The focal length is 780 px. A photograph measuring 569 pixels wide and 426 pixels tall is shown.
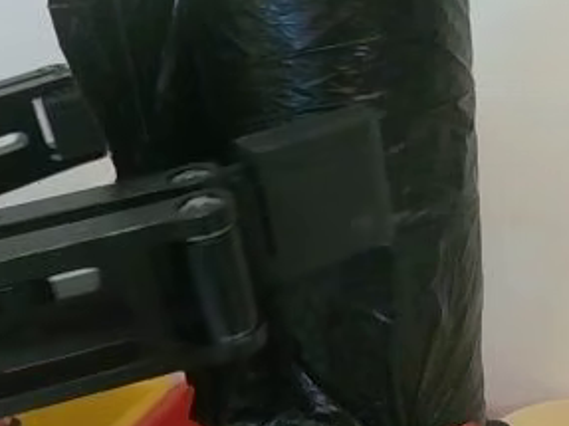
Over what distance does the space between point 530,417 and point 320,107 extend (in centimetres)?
30.6

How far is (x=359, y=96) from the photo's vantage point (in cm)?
10.6

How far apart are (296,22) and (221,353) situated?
45 mm

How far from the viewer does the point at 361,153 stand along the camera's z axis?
105 mm

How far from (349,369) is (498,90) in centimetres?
25.1

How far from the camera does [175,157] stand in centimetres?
12.2

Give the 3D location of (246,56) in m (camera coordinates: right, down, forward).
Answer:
(-0.005, -0.021, 0.109)

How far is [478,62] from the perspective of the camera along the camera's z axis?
1.133 feet

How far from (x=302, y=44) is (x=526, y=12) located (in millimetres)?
251

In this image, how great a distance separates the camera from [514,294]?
38.1 centimetres

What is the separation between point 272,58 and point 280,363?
49 millimetres

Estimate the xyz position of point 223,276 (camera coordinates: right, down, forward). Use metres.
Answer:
(-0.008, 0.008, 0.100)

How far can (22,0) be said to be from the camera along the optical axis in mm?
447

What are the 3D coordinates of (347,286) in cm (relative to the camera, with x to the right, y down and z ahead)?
(1.0, 1.1, 11.7)

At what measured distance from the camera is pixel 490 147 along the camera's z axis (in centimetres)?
35.8

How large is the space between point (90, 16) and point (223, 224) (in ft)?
0.13

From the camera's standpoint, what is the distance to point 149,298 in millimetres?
101

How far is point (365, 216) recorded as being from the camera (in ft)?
0.35
